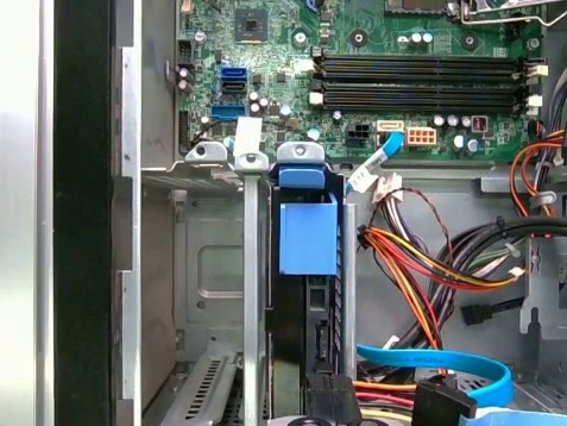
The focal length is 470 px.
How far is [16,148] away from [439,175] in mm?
303

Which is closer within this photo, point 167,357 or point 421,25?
point 167,357

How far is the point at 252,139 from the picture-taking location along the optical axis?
259 mm

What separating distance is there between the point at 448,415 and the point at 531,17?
28.2cm

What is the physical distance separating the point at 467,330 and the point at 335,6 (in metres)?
0.248

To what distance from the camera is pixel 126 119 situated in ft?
0.546

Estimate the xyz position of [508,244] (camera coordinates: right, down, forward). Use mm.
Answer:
(151, 21, 310)

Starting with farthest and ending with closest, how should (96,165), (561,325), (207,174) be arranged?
1. (561,325)
2. (207,174)
3. (96,165)

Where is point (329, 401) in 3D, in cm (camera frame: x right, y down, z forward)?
(1.4, 5.5, 13.7)

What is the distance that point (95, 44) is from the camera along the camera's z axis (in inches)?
6.30

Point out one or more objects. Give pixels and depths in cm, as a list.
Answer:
- bay rails (253,281): 17.9 cm
- disk (308,281): 18.0 cm

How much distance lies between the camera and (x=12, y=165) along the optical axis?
34.0cm

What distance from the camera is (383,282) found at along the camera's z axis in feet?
1.097

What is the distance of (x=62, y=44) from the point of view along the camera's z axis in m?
0.160

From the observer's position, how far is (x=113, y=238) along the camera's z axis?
16.3cm

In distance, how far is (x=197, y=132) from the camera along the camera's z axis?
0.319 meters

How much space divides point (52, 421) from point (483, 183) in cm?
28.8

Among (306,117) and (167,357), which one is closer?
(167,357)
